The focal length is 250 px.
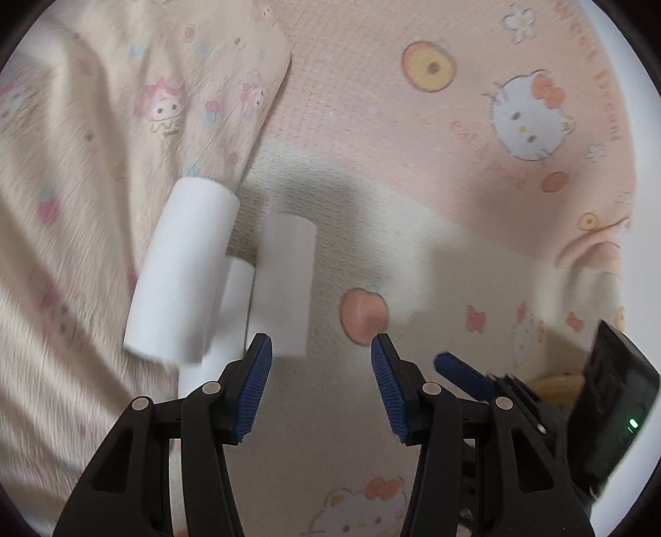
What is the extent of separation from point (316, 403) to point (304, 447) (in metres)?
0.045

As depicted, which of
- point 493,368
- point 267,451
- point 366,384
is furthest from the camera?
point 493,368

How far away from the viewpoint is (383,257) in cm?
26.4

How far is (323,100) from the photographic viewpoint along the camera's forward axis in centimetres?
21.1

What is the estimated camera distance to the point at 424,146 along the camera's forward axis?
278 millimetres

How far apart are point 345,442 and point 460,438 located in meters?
0.191

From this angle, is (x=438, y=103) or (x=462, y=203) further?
(x=462, y=203)

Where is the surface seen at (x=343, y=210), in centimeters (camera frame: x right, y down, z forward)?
(1.7, -6.6, 25.6)

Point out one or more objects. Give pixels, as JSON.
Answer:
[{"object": "cream printed pillow", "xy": [103, 165]}]

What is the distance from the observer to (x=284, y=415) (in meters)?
0.190

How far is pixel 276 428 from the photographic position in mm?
185

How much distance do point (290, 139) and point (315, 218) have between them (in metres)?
0.087

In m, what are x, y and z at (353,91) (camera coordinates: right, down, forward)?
(0.027, -0.192, 0.214)

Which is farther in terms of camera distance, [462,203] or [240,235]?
[462,203]

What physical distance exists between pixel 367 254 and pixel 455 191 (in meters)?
0.197

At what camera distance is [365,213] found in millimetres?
268

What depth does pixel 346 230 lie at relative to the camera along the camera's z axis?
25.3 centimetres

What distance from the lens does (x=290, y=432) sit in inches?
7.40
